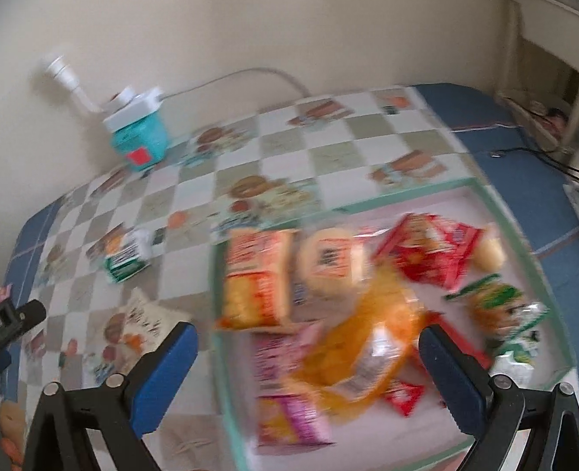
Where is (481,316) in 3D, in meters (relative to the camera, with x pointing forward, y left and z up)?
(0.162, -0.151, -0.063)

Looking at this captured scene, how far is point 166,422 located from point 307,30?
55.9 cm

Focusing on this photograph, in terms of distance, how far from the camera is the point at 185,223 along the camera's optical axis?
0.325 metres

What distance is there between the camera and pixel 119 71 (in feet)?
1.077

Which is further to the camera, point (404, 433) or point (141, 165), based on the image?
point (141, 165)

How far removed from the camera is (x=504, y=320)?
5.65 inches

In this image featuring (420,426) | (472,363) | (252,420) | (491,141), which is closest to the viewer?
(472,363)

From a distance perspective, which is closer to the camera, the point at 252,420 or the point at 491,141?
the point at 252,420

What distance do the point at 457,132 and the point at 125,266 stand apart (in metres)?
0.498

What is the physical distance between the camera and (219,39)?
33.6 cm

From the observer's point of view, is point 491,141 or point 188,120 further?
point 188,120

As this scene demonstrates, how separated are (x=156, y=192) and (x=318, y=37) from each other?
1.207 ft

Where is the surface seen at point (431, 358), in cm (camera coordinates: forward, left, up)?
(8.5, -5.5, -4.8)

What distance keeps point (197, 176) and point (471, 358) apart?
1.273 feet

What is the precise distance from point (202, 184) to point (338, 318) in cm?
27.3

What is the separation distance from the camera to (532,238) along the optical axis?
0.690 feet

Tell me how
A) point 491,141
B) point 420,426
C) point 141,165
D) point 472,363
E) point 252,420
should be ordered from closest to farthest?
point 472,363 < point 420,426 < point 252,420 < point 491,141 < point 141,165

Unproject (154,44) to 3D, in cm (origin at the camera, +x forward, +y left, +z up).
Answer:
(31.3, 22.8, 31.6)

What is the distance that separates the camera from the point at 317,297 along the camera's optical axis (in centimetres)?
19.7

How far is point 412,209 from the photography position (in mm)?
261

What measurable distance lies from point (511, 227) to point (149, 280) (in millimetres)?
406

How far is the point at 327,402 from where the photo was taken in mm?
151

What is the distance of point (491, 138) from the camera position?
1.016 feet
